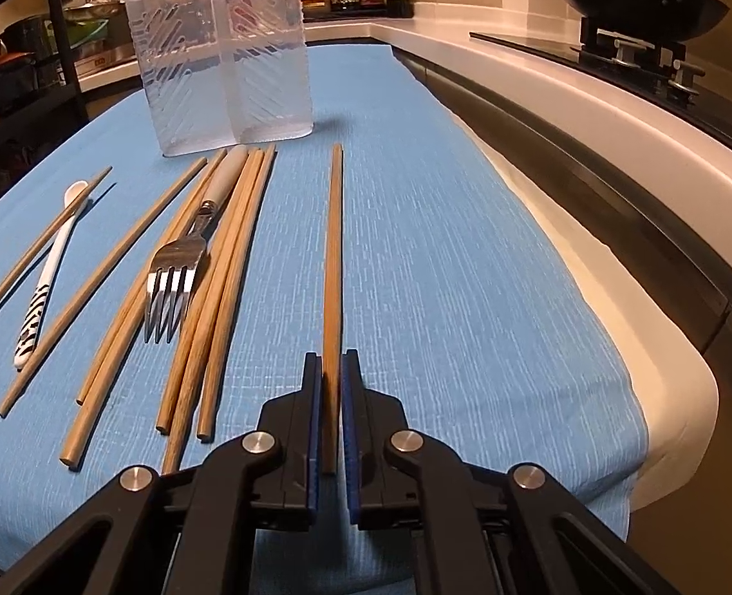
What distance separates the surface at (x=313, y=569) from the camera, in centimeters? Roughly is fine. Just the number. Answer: 9
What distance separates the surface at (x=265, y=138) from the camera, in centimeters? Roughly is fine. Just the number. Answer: 31
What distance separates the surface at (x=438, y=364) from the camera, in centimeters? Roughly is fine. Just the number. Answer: 13
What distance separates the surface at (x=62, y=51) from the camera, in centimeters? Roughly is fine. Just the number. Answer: 64
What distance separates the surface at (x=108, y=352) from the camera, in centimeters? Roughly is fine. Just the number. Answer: 13
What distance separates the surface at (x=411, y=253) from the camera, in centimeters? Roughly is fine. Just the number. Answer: 18
